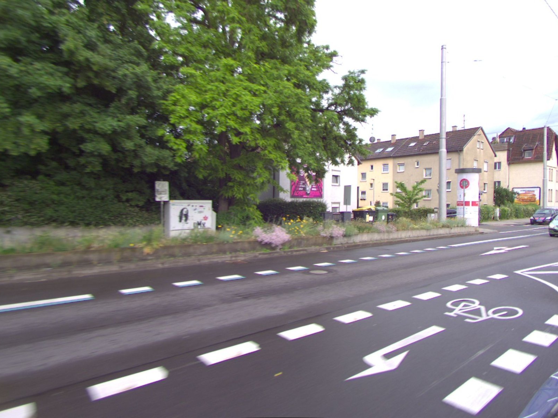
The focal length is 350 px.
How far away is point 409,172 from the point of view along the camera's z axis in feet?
154

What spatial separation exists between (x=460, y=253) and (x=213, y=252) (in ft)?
26.8

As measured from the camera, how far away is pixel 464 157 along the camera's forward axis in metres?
40.9

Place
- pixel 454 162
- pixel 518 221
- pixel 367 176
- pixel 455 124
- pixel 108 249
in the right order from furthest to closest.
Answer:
pixel 367 176
pixel 455 124
pixel 454 162
pixel 518 221
pixel 108 249

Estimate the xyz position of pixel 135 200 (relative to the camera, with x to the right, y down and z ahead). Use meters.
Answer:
(-5.48, -0.32, 13.29)

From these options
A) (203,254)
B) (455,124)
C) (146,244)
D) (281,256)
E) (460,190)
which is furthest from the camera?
(455,124)

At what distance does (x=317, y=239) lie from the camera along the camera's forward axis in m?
13.0

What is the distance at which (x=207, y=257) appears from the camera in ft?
31.6

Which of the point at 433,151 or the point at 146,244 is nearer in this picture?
the point at 146,244

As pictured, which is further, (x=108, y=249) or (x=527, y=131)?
(x=527, y=131)

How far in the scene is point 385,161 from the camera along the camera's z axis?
164 ft

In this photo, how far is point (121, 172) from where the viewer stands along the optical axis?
41.9 feet

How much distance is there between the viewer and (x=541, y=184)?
173ft

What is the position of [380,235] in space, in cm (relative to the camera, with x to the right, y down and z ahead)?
(459, 117, 1553)

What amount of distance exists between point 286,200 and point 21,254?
769 inches

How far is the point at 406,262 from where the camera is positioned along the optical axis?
32.7 feet

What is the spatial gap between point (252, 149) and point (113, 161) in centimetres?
952

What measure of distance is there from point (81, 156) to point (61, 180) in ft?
3.66

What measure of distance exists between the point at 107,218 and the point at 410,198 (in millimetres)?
21820

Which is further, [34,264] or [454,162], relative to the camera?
[454,162]

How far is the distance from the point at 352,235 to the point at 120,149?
9294 millimetres

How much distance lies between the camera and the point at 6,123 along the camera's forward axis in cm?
887

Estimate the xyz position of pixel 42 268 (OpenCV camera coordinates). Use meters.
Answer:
(-5.06, 1.22, 7.48)
